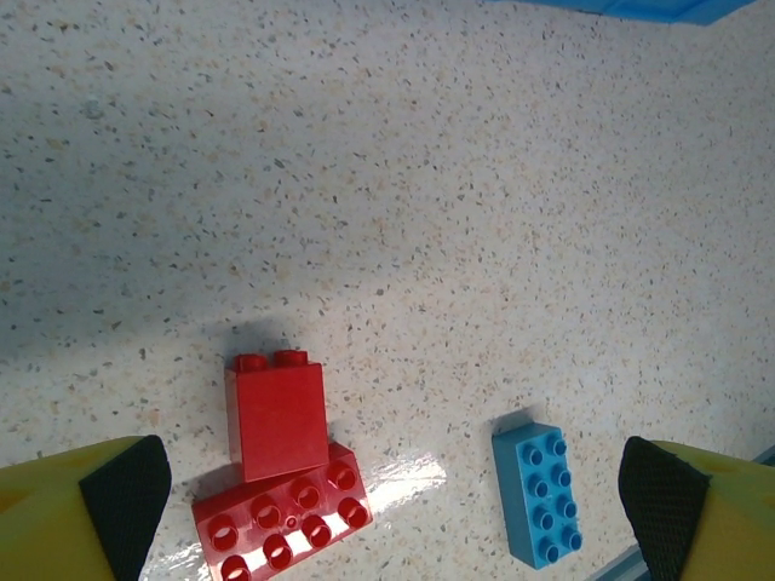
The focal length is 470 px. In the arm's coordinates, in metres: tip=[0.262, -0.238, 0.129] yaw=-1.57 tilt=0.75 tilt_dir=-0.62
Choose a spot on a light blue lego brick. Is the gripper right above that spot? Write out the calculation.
Light blue lego brick: pixel (530, 462)
Spot straight below the gripper: (279, 409)
Offset right in the picture ≈ 0.126 m
Offset up in the picture ≈ -0.033 m
Picture right, in the arm's axes = (cos(yaw), sin(yaw)) = (cos(-1.57), sin(-1.57)) = (0.001, -1.000)
Picture up, in the arm's axes = (-sin(yaw), cos(yaw)) = (1.000, 0.001)
Move = offset right × picture right + offset up × picture up = 0.126 × (0.001, -1.000) + (-0.033) × (1.000, 0.001) = (-0.033, -0.126) m
New position = tip + move = (0.262, -0.238) + (-0.033, -0.126) = (0.229, -0.364) m
Length of the move = √((-0.033)² + (-0.126)²) = 0.130 m
Lined up (within 0.02 m)? 0.130 ≥ 0.02, so no
